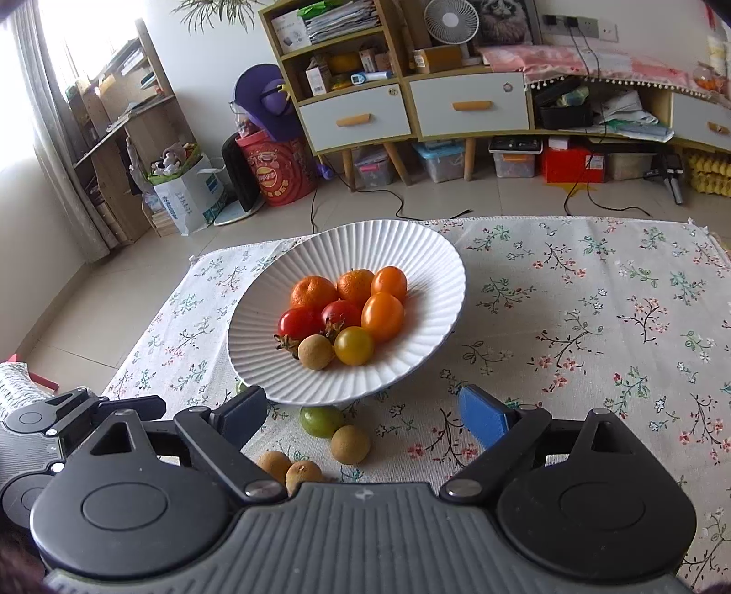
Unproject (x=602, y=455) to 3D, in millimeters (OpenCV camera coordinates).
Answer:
(54, 32, 57)

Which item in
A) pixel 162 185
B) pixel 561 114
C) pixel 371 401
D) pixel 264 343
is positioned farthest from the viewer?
pixel 162 185

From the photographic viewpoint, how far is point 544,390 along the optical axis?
210 millimetres

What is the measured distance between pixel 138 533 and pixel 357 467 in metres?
0.19

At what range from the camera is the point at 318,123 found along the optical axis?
1.04m

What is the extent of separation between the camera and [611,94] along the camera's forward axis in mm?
705

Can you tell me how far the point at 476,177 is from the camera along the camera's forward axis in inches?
43.35

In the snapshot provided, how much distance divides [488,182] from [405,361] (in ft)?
3.43

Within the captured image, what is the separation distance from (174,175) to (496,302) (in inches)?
59.31

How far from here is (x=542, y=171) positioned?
3.230 feet

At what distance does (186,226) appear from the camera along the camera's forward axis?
1485mm

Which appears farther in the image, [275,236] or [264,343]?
[275,236]

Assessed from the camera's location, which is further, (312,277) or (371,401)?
(312,277)

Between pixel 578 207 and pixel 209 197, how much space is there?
1532mm

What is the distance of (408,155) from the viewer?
3.734 feet

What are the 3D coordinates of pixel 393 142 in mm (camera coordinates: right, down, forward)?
(108, -582, 1078)

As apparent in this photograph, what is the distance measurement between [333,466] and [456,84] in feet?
3.42

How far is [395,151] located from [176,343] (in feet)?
3.26

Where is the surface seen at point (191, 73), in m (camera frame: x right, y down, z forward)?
(-0.807, -1.121, 1.164)

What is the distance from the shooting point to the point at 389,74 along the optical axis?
886 millimetres

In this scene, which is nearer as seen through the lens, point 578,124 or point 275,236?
point 578,124

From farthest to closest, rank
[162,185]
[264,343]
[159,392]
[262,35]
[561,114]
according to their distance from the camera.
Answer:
[162,185], [262,35], [561,114], [159,392], [264,343]

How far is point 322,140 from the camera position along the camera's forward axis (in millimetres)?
1084
